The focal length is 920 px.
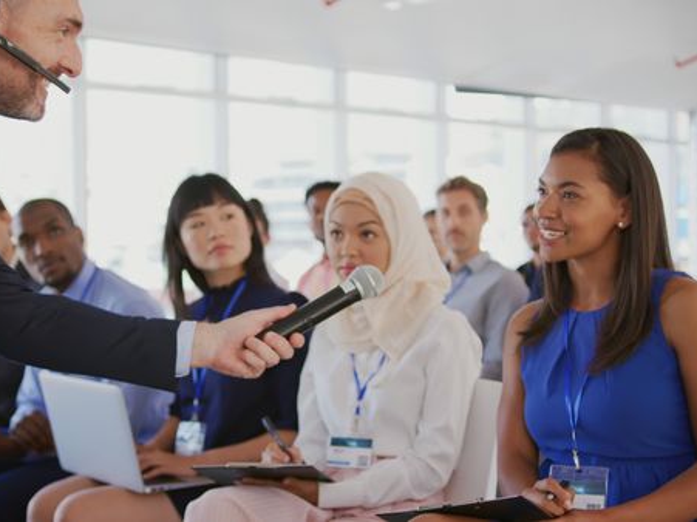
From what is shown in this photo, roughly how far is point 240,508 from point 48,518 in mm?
938

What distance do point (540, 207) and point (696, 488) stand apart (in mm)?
730

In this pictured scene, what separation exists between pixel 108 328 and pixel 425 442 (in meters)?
1.04

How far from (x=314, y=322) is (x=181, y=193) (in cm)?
191

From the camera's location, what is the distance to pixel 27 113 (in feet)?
5.36

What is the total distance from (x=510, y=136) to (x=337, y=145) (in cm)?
333

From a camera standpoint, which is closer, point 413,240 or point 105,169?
point 413,240

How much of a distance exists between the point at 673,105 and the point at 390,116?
538 cm

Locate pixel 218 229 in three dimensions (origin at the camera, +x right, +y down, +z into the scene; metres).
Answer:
(-0.48, -0.12, 3.39)

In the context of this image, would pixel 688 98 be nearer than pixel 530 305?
No

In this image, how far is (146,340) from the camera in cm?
181

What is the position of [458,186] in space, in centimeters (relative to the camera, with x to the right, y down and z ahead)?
(71, -49, 605)

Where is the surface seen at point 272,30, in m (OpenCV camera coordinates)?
(-0.85, -2.60, 10.35)

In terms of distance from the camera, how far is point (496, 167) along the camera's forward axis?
46.8ft

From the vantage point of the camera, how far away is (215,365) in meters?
1.84

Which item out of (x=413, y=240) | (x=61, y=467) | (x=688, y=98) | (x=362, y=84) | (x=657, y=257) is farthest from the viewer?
(x=688, y=98)

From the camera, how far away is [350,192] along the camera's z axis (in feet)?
9.81

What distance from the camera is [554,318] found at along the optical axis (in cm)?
238

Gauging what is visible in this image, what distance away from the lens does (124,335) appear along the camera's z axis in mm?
1814

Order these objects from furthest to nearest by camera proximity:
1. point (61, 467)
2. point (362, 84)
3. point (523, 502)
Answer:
point (362, 84) → point (61, 467) → point (523, 502)

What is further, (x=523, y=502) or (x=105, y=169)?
(x=105, y=169)

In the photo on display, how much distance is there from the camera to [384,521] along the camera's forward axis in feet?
6.54

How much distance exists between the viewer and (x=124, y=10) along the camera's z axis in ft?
30.9
